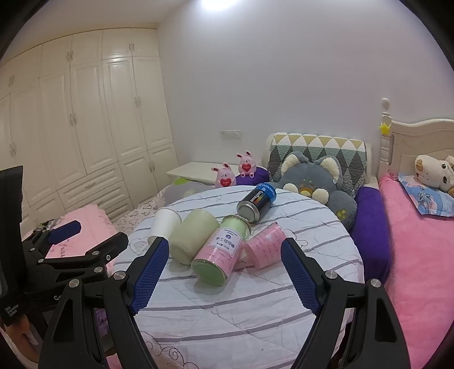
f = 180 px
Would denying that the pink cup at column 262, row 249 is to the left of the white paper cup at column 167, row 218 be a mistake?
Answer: no
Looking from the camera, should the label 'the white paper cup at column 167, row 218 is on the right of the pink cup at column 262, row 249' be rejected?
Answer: yes
